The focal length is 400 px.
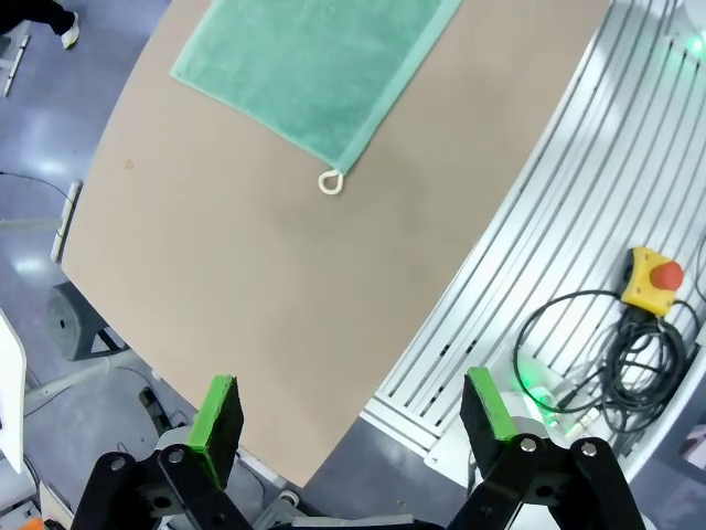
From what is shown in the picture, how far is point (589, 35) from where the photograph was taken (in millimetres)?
358

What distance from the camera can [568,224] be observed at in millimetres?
518

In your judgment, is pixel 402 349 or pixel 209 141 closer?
pixel 402 349

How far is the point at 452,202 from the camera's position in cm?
42.9

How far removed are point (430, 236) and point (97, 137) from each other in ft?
6.518

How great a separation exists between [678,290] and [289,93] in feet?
2.095

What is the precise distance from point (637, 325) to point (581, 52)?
0.378 metres

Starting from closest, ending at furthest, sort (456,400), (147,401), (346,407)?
1. (346,407)
2. (456,400)
3. (147,401)

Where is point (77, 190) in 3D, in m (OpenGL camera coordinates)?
(-1.461, 0.434, -1.754)

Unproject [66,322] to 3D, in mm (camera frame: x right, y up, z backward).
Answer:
(-1144, -204, -1312)

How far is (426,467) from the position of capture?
4.711ft

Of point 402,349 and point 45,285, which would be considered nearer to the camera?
point 402,349

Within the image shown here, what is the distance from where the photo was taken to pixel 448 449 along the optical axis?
1.901ft

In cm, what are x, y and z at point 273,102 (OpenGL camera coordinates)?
(-10.1, 21.7, -47.5)

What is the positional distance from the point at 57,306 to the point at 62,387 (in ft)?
1.505

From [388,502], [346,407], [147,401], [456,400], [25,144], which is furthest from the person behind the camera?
[25,144]

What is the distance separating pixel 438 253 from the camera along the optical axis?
0.438m

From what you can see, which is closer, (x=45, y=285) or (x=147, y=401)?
(x=147, y=401)

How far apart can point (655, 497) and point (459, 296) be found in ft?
1.694

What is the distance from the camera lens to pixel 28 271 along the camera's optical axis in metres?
1.992

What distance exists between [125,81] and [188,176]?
1.629 meters

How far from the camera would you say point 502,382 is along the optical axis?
56.3 centimetres

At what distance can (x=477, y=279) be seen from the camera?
56.2cm
